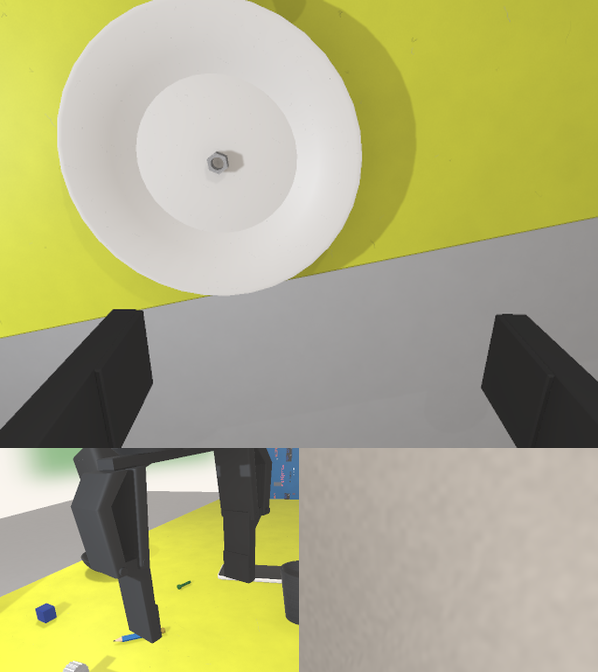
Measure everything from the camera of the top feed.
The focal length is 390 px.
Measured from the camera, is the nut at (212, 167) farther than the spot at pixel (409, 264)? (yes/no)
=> no
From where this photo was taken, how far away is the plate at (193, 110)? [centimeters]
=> The plate at (193, 110) sits about 25.8 centimeters away.
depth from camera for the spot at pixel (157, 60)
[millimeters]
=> The depth is 242 millimeters.
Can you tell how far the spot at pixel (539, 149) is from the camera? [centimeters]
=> It's roughly 27.7 centimeters from the lens.
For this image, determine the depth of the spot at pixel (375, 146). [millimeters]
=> 273 millimeters or so.
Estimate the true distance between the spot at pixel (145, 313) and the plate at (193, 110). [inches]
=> 34.6 inches
